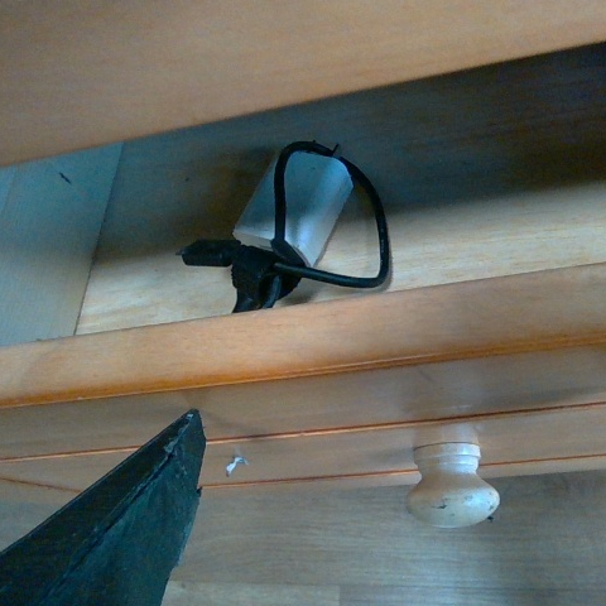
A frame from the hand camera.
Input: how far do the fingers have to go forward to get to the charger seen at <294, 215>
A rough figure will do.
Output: 13 cm.
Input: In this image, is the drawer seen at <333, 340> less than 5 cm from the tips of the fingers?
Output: Yes.
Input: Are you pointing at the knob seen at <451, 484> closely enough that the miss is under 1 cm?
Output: No.
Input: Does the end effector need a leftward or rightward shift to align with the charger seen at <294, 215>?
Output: Left.
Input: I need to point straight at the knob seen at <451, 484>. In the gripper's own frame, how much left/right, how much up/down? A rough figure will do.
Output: 1 cm to the right / 3 cm down.
